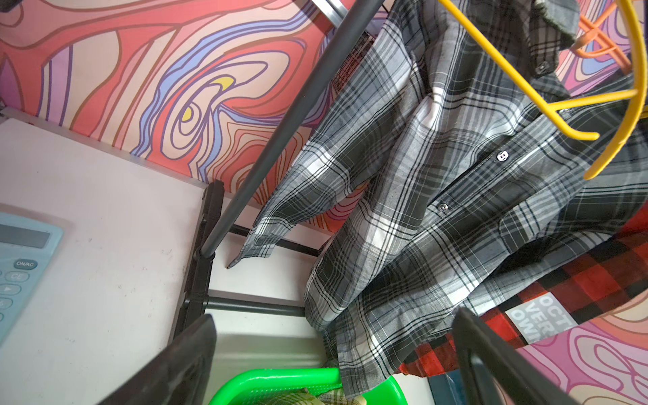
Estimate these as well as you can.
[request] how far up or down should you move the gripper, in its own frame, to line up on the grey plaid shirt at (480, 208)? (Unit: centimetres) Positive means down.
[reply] 6.6
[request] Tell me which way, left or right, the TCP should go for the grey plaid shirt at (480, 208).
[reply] right
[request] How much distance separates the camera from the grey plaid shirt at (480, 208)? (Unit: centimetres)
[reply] 31.8
